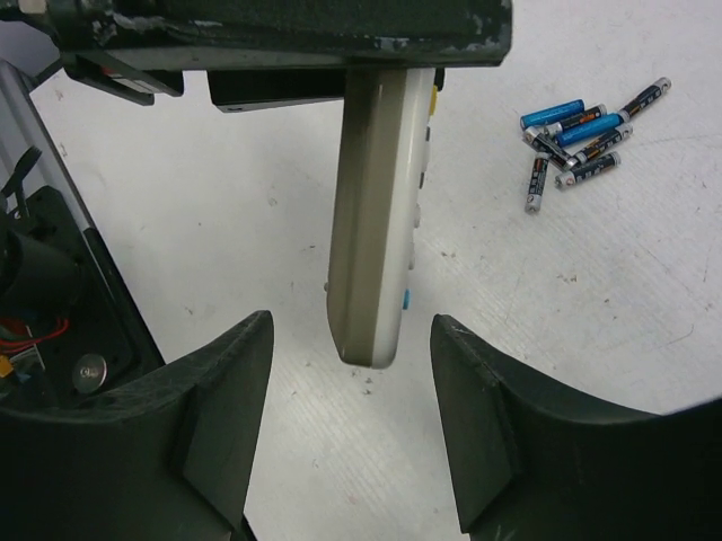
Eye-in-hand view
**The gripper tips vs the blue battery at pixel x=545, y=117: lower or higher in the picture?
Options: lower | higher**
lower

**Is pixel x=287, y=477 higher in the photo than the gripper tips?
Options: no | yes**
no

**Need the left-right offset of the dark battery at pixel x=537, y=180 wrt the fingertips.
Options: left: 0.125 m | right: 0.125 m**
right: 0.125 m

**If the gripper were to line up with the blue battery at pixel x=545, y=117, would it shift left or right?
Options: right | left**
right

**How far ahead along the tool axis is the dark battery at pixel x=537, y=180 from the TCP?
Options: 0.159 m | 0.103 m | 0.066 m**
0.159 m

